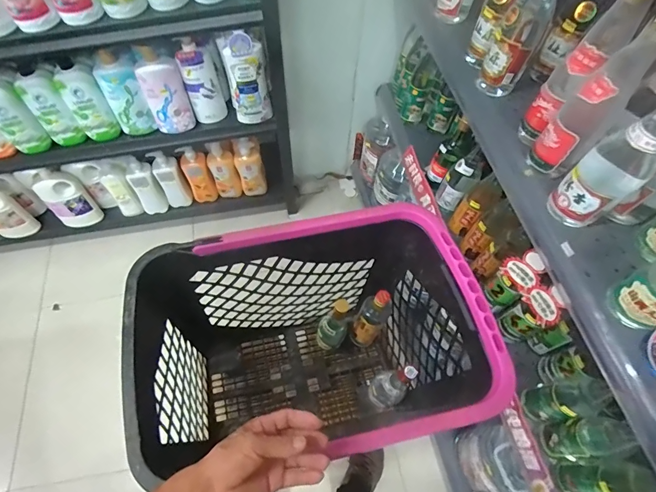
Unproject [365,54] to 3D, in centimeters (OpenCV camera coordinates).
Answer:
(10.5, -57.0, 113.9)

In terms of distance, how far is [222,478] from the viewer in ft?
1.236

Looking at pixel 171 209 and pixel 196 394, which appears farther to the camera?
pixel 171 209

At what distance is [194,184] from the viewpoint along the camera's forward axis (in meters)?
1.334

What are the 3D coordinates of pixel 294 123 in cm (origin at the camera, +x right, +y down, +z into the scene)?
(-12.3, -43.0, 131.3)

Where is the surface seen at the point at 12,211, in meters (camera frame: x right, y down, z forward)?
(-1.115, -0.122, 1.231)

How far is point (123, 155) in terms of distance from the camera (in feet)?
3.853

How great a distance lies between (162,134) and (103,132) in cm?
16.7

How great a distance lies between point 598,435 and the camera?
66.7 centimetres

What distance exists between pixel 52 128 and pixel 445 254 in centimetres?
108.9

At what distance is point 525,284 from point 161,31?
3.134 feet

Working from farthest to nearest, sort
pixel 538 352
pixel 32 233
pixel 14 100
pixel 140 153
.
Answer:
1. pixel 32 233
2. pixel 140 153
3. pixel 14 100
4. pixel 538 352

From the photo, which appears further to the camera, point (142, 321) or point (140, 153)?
point (140, 153)

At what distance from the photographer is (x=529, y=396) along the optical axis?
783mm

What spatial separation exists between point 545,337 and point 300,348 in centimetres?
56.2

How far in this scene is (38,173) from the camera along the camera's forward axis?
1.190m

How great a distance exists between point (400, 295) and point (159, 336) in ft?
1.680

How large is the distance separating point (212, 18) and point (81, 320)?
121.2cm

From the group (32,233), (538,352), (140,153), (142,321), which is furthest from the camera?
(32,233)

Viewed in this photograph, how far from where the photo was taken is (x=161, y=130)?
1.071 metres

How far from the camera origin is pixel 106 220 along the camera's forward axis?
4.651ft

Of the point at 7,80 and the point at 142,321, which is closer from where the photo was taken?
the point at 142,321

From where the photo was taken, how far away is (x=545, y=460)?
0.738 meters
